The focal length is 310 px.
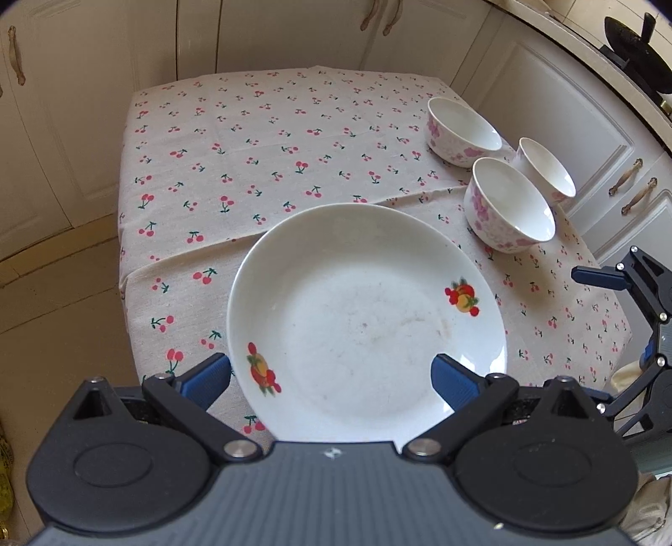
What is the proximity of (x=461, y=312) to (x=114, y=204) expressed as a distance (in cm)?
87.0

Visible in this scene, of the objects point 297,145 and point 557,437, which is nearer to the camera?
point 557,437

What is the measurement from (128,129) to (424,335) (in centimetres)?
37.8

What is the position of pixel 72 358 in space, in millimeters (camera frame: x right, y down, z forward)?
(-695, 199, 600)

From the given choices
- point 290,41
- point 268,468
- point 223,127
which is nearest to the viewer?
point 268,468

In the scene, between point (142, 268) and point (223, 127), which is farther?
point (223, 127)

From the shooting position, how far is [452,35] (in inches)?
26.02

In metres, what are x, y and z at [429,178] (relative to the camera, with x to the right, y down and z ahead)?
(0.111, -0.120, 0.336)

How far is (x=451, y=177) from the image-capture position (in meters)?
0.35

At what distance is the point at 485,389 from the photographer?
93 mm

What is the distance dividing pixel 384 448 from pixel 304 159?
0.29m

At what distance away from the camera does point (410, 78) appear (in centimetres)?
47.7

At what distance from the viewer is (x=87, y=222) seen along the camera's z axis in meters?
0.67

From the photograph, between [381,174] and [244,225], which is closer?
[244,225]

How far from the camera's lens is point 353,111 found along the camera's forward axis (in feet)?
1.22

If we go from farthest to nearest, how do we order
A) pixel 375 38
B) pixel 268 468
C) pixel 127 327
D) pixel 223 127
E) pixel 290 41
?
pixel 375 38
pixel 290 41
pixel 223 127
pixel 127 327
pixel 268 468

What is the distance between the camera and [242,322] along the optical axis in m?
0.17

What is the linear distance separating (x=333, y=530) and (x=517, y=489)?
0.04 metres

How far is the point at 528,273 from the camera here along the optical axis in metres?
0.30

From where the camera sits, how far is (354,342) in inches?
8.18

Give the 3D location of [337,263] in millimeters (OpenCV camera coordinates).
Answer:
(3, -14, 225)

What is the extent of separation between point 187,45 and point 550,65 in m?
0.90

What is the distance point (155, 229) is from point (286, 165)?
0.14m
